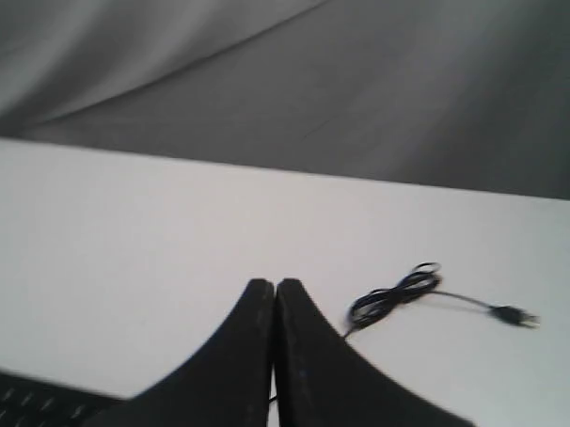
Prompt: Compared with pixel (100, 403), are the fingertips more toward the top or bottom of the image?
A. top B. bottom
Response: A

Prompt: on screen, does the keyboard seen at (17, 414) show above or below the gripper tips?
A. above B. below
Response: B

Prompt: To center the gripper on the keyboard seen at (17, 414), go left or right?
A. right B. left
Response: B

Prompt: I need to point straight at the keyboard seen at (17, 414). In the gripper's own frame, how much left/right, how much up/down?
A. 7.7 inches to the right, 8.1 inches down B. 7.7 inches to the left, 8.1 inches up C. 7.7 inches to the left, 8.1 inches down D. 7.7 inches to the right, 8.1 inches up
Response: C

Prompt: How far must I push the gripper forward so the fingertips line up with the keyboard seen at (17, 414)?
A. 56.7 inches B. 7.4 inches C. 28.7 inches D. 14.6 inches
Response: B

